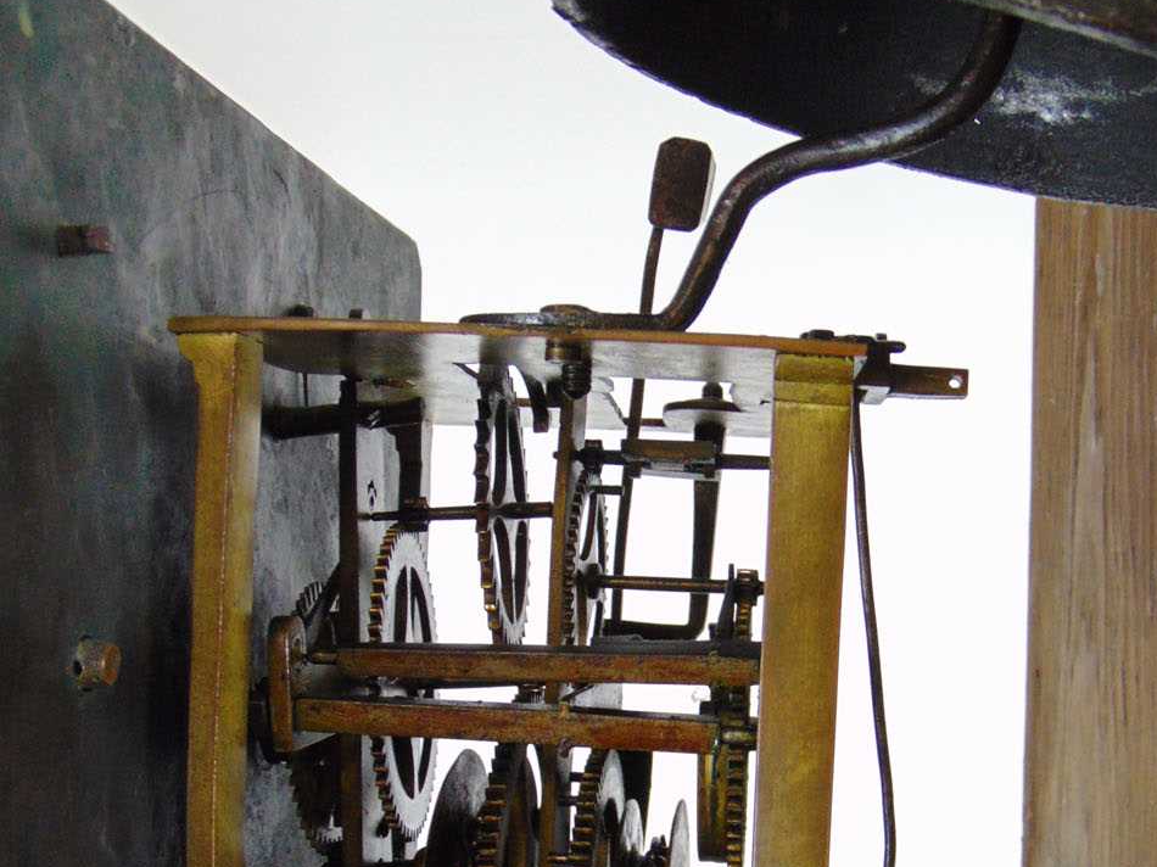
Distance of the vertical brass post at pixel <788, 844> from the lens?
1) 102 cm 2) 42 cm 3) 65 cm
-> 2)
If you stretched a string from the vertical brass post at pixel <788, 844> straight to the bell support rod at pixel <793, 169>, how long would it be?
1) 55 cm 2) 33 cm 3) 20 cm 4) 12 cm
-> 4)
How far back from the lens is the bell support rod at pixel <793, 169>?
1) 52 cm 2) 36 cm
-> 2)
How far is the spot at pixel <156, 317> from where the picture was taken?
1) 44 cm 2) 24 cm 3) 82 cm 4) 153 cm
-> 1)
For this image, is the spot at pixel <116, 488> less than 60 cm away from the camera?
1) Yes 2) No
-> 1)
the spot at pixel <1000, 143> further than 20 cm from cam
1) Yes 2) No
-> 1)
